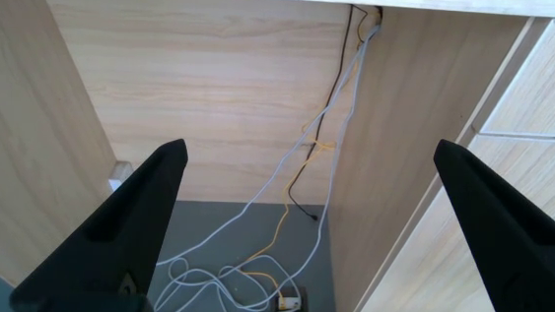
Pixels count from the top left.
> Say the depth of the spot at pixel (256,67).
About 908 millimetres
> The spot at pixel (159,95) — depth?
About 990 millimetres
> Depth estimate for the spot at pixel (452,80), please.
About 432 millimetres
